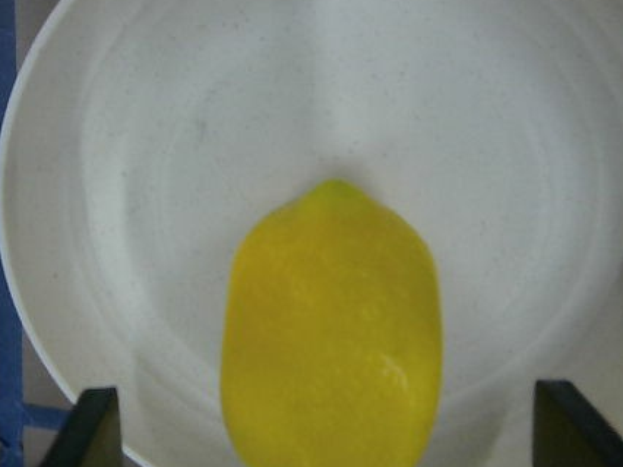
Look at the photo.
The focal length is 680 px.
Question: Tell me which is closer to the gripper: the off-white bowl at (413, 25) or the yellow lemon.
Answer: the yellow lemon

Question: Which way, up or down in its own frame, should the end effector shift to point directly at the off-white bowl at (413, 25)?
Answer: up

